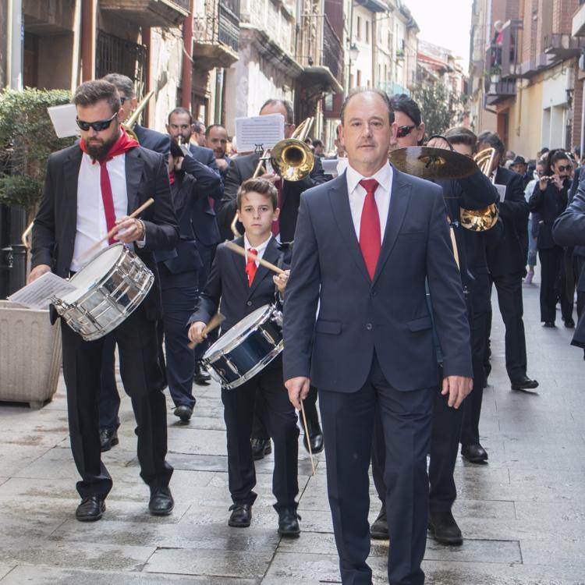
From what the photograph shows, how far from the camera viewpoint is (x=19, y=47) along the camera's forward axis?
37.8ft

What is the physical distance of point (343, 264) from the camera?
4.14 meters

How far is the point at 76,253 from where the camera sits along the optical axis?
550 centimetres

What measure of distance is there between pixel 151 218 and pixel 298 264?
5.32 feet

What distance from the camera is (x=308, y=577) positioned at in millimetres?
4645

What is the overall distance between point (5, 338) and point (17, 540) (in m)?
2.77

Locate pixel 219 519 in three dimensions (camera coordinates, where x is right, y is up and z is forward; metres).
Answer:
(-0.34, -1.07, 5.45)

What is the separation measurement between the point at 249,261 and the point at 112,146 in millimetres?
869

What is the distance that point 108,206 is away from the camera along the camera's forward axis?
5.45 metres

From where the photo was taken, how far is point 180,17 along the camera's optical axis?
16953mm

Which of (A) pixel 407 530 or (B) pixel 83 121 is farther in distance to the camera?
(B) pixel 83 121

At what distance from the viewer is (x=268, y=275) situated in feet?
18.4

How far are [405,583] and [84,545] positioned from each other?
1612 millimetres

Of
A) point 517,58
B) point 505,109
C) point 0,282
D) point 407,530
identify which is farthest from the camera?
point 505,109

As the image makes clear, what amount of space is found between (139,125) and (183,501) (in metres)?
2.42

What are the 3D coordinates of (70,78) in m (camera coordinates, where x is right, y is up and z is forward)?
(-2.74, 2.65, 14.23)

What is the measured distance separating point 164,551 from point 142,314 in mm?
1136

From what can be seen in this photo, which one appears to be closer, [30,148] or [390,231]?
[390,231]

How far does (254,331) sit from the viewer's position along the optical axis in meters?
5.10

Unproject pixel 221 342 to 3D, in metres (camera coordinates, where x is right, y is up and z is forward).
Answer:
(-0.33, -0.23, 5.26)

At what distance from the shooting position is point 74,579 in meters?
4.56

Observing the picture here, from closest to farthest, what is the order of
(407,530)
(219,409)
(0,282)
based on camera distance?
(407,530), (219,409), (0,282)

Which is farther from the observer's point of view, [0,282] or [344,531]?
[0,282]
